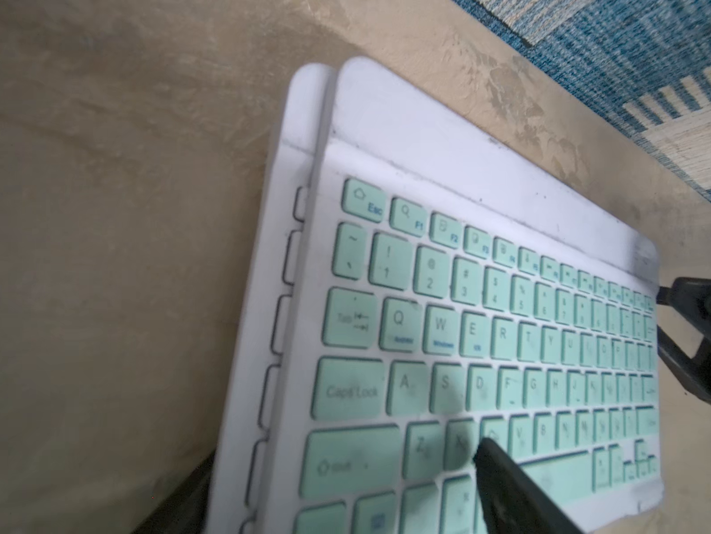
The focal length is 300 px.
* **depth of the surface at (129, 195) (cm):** 9
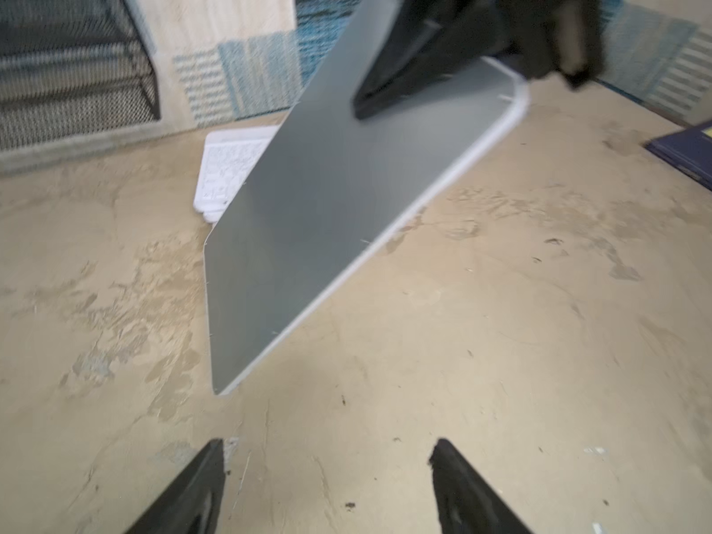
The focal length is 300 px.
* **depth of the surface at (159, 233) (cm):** 31
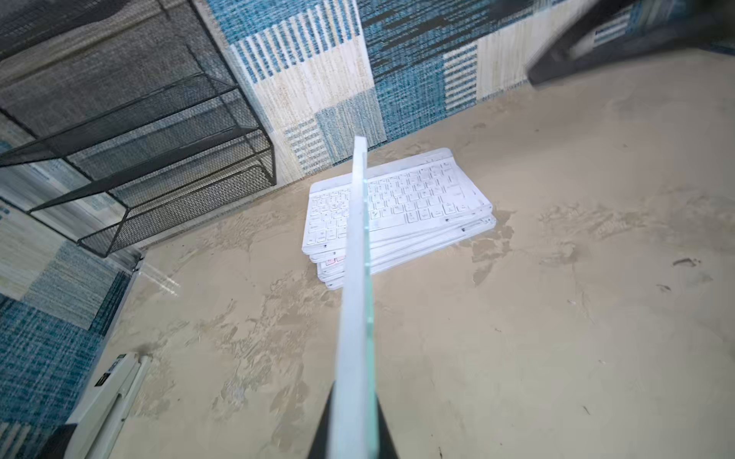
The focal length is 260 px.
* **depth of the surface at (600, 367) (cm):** 21
